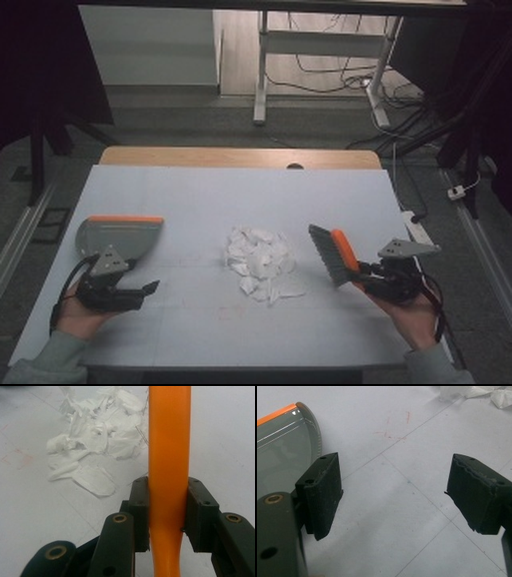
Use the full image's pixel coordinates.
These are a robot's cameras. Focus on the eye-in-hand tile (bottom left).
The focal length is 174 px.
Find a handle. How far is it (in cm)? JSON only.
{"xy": [169, 465], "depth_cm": 8.9}
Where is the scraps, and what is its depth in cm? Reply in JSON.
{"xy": [97, 437], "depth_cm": 25.2}
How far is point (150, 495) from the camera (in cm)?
9.3
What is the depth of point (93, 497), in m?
0.196
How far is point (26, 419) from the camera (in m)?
0.301
